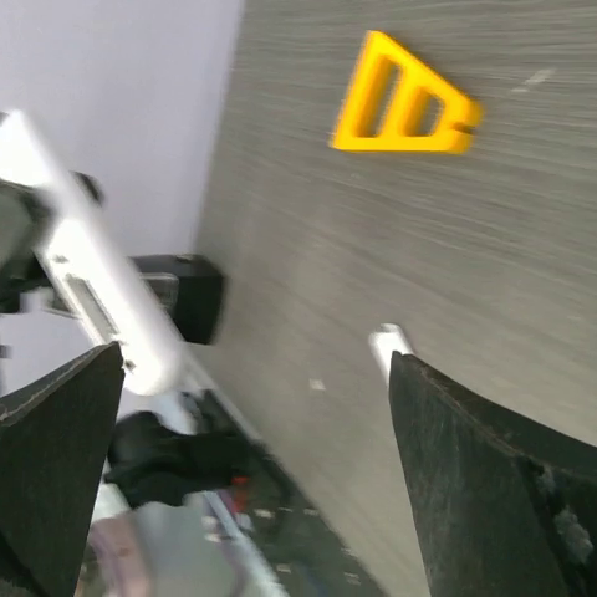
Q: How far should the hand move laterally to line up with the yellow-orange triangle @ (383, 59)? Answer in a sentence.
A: For the fingers to line up with the yellow-orange triangle @ (383, 59), the hand should shift 9.5 cm to the right.
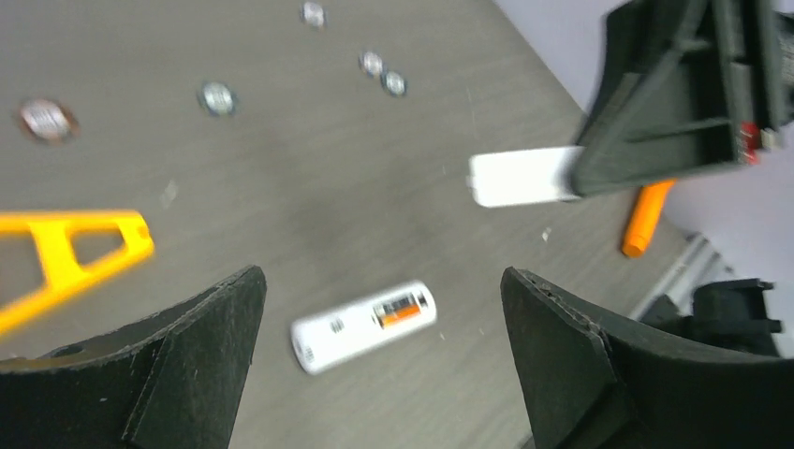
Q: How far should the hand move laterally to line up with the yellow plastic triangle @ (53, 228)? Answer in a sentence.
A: For the fingers to line up with the yellow plastic triangle @ (53, 228), the hand should shift 25.4 cm to the left.
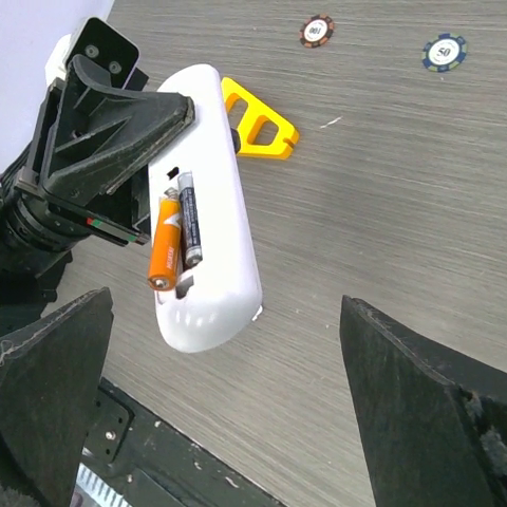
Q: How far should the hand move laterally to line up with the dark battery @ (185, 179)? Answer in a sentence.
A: For the fingers to line up with the dark battery @ (185, 179), the hand should shift 1.7 cm to the left.
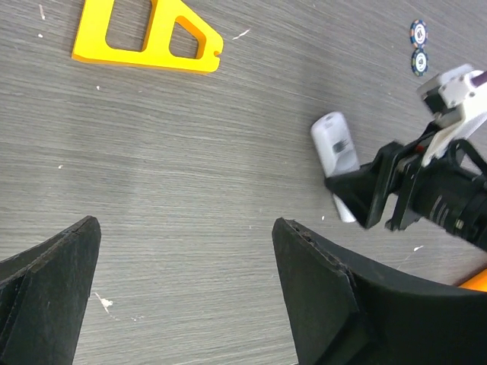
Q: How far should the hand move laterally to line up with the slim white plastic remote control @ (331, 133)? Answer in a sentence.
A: For the fingers to line up with the slim white plastic remote control @ (331, 133), the hand should shift 16.2 cm to the right.
